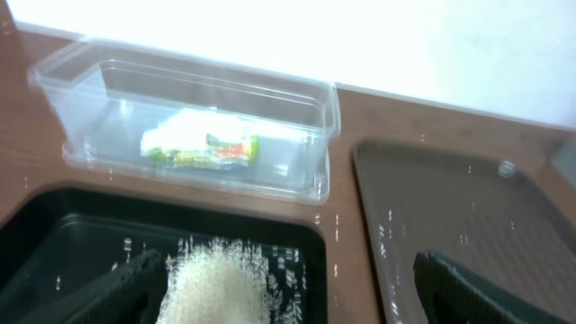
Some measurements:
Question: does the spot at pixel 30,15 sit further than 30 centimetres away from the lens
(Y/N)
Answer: Y

